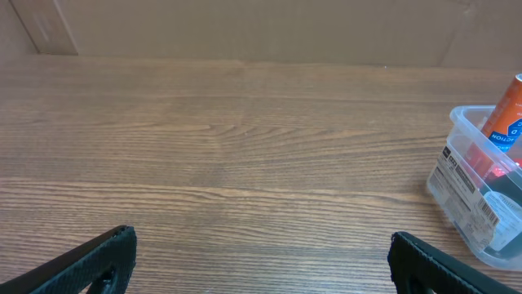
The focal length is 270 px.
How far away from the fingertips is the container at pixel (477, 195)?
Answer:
23.7 centimetres.
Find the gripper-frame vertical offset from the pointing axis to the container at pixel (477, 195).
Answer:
6.8 centimetres down.
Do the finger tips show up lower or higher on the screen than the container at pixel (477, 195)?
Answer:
Lower.
